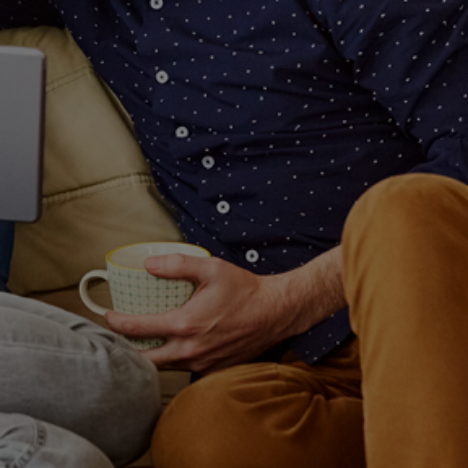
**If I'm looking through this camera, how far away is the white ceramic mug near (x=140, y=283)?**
132.1 cm

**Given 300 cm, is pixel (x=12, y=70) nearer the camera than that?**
Yes

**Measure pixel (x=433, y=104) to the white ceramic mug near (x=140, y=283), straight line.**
31.5 cm

